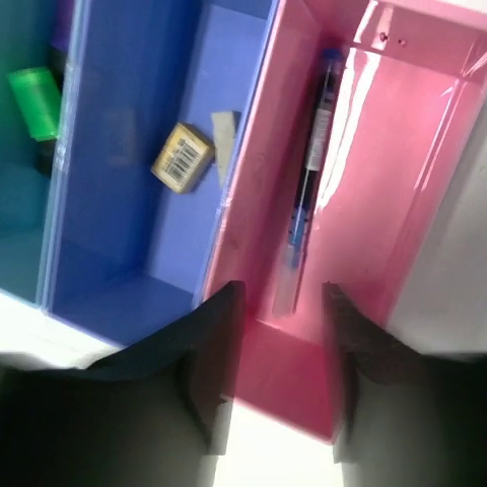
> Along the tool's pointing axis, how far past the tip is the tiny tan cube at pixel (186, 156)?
0.089 meters
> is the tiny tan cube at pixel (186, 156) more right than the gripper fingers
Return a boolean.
False
